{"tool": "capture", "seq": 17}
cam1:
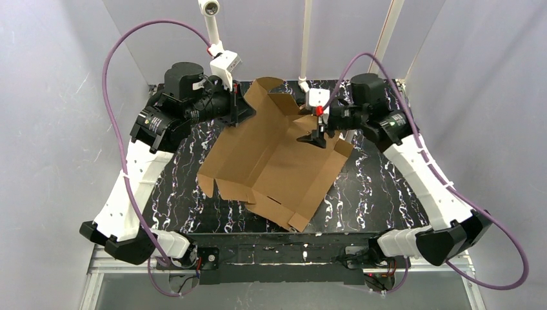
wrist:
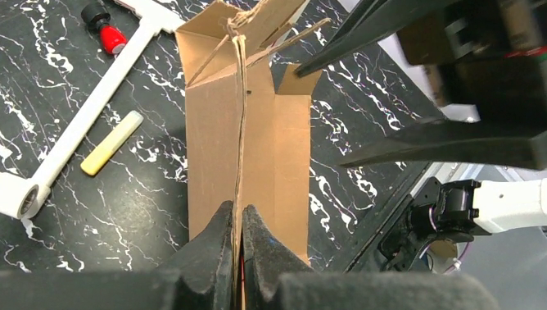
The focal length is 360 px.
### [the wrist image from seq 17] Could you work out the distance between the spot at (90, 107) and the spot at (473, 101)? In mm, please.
Around 476 mm

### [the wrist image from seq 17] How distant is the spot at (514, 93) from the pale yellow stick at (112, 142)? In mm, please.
Around 474 mm

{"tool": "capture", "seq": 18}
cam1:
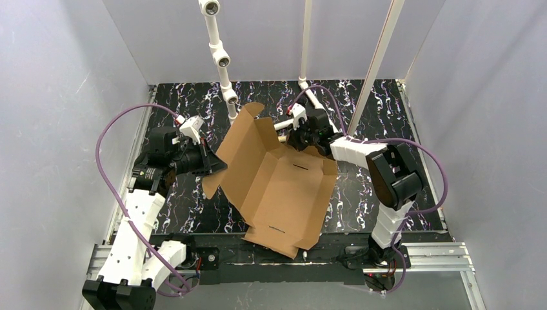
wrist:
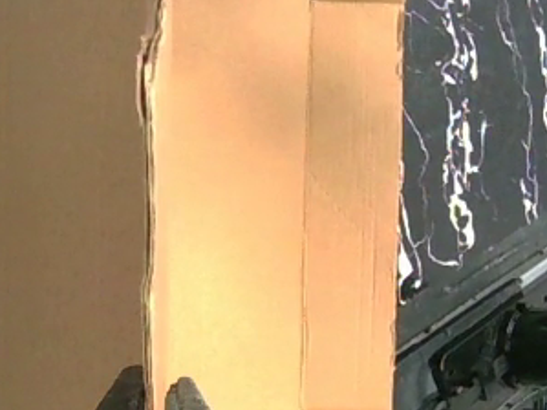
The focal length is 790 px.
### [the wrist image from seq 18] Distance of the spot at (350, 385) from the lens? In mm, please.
Around 437 mm

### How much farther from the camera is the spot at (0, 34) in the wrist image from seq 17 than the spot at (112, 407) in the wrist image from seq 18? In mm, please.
388 mm

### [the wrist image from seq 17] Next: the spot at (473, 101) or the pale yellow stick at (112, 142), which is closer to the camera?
The spot at (473, 101)

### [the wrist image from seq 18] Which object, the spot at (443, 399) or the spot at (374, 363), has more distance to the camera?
The spot at (443, 399)

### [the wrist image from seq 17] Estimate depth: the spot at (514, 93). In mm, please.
Around 202 mm

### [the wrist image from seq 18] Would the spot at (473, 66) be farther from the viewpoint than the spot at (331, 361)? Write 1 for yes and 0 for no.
1

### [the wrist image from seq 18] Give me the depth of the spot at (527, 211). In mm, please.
Around 684 mm

